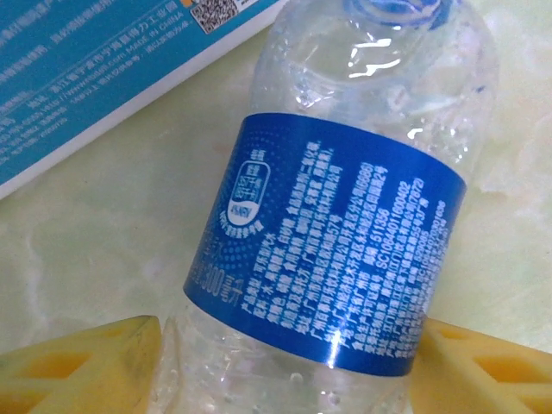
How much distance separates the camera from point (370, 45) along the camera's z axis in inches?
3.28

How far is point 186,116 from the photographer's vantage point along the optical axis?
13.0 cm

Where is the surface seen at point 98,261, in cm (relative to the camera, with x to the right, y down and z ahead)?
(-7.0, 2.2, 13.3)

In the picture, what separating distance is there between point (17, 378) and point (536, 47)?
0.158 meters

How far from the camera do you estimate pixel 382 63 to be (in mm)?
81

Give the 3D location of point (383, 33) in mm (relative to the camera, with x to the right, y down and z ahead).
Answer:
(27, -43, 84)

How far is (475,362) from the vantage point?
65 millimetres

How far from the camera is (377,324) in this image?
0.066 m

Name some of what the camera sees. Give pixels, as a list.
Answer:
- clear plastic bottle (345, 259)

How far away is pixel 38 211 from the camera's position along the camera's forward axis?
14.2 cm

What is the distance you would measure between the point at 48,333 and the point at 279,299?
0.122 metres

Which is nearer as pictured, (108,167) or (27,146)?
(27,146)

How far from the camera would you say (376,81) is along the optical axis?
3.11 inches

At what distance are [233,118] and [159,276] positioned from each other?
65 mm

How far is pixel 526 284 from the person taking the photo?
0.328 ft

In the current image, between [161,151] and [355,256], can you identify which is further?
[161,151]

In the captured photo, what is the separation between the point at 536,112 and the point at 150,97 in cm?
12.6

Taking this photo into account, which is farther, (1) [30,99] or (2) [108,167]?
(2) [108,167]
